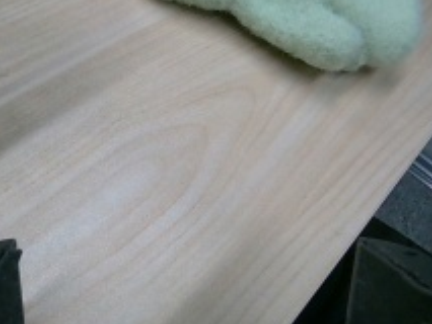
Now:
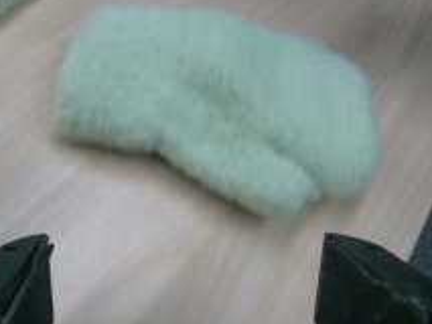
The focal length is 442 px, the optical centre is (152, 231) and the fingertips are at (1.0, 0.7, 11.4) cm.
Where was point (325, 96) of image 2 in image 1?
out of view
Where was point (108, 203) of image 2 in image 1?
[184, 46]
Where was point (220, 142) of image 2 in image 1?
[284, 3]
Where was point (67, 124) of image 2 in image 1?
out of view
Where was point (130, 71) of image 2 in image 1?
out of view
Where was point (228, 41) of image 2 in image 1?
out of view
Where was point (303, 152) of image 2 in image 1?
[355, 15]
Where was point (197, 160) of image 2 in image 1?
[264, 16]
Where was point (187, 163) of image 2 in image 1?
[255, 18]
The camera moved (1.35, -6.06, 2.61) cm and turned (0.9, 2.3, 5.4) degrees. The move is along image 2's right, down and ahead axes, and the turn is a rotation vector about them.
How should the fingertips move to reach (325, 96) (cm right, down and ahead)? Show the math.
In image 1: out of view, so can't triangulate
Depth by eye ≈ 15.8 cm
Right of the camera = (x − centre x) × depth ÷ focal length = (325 − 152) × 15.8 ÷ 442 = 6.2 cm
Down from the camera = (y − centre y) × depth ÷ focal length = (96 − 231) × 15.8 ÷ 442 = -4.8 cm
From the fingertips = (right, down, depth) − fingertips = (6.2, -4.8, 15.8) − (1.0, 0.7, 11.4) = (5.2, -5.5, 4.4) cm
Between the fingers? no
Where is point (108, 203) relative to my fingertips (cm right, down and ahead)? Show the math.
In image 1: (184, 46)
Lens distortion: small
Without the rotation = (184, 46) rotated by (-0.9, -2.3, -5.4) degrees = (149, 53)
Disparity in y = 53 − 203 = -150 px
Pixels from centre = 53 − 231 = -178 px
Depth = (focal length × move down − pixels from centre × move ahead) ÷ disparity = (442 × (-6.06) − (-178) × 2.61) ÷ (-150) = (-2678.52 − (-464.58)) ÷ (-150) = -2213.94 ÷ (-150) = 14.8 cm
Right of the camera = (x − centre x) × depth ÷ focal length = (108 − 152) × 14.8 ÷ 442 = -1.5 cm
Down from the camera = (y − centre y) × depth ÷ focal length = (203 − 231) × 14.8 ÷ 442 = -0.9 cm
From the fingertips = (right, down, depth) − fingertips = (-1.5, -0.9, 14.8) − (1.0, 0.7, 11.4) = (-2.5, -1.6, 3.4) cm
Between the fingers? no
